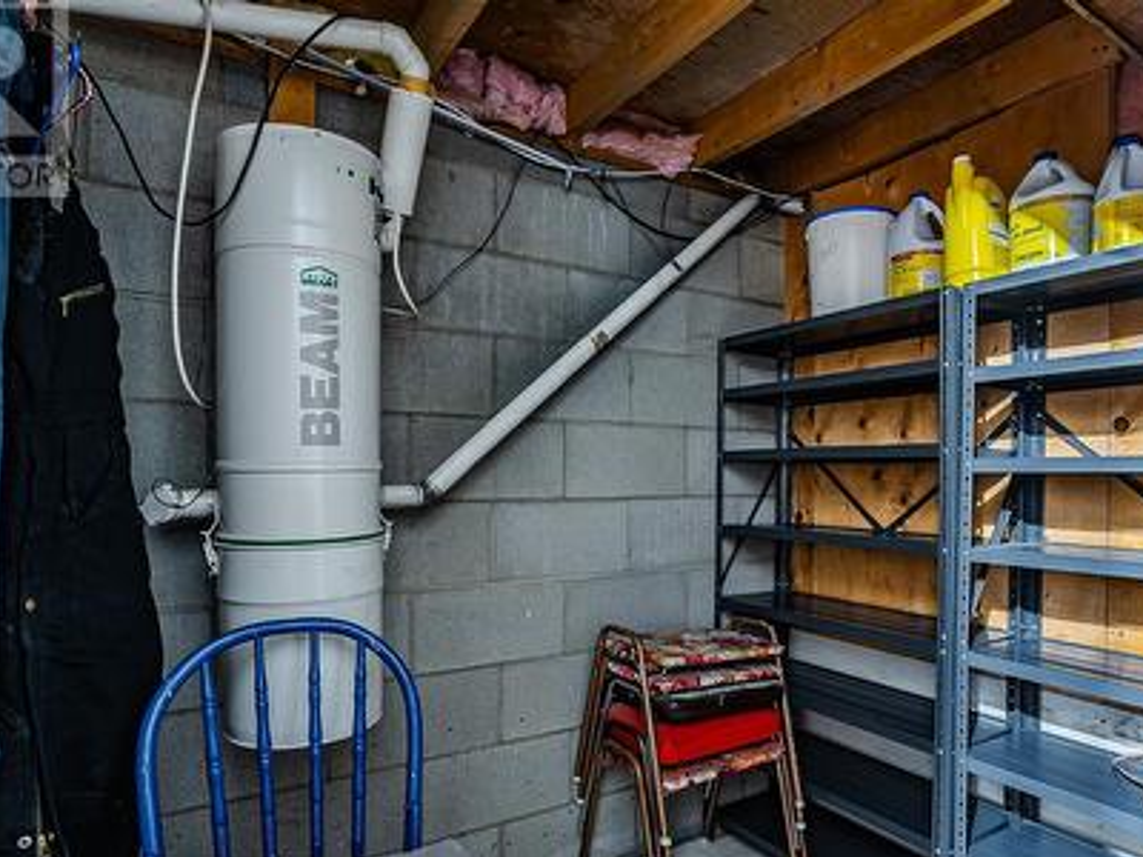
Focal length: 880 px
Query: Check whether the distance from the camera to point (812, 7) is below 4m. Return JSON.
Result: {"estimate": true}
Query: Am I right that the metal pipe on wall seen at (567, 367) is closer to the camera than the white vacuum canister, or not? Return JSON.
Result: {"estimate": false}
Query: Which one is more distant from the lens: the cinder block seen at (484, 289) or the white plastic bucket seen at (290, 655)? Return JSON.
Result: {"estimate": "cinder block"}
Query: How much is the distance from point (790, 92) to the metal pipe on wall seen at (567, 367)? [m] Return JSON.
Result: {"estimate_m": 0.8}
Query: Estimate the camera's range to point (790, 92). [m] Return JSON.
Result: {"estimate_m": 2.0}
Query: Find out if point (955, 415) is farther than 3m from the camera
Return JSON.
Result: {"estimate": false}
